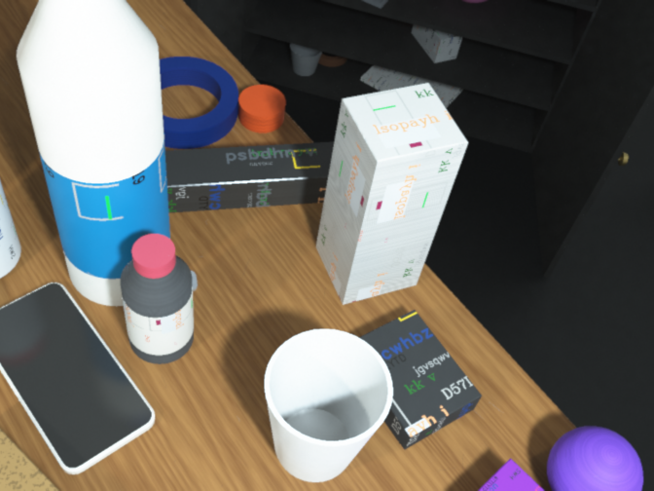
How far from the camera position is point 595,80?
171.8 cm

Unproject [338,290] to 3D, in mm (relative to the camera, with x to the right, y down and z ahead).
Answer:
(10, 39, 693)

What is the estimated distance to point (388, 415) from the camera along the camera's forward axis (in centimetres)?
61.5

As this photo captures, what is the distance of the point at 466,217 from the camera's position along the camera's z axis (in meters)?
1.96

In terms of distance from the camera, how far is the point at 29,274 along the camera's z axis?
0.67 meters

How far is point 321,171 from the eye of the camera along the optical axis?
28.81 inches

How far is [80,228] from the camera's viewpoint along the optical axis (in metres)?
0.58

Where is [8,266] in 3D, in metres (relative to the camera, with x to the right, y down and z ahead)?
(-0.266, 0.018, 0.659)

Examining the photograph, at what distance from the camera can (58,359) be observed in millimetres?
618

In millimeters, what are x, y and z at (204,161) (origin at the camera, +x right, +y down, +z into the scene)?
(-111, -77, 723)

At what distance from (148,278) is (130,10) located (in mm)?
183

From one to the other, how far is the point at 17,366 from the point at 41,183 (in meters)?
0.20

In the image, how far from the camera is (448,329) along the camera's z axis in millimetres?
688

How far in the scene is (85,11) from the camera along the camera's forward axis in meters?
0.46

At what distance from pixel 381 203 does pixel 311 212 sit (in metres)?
0.17
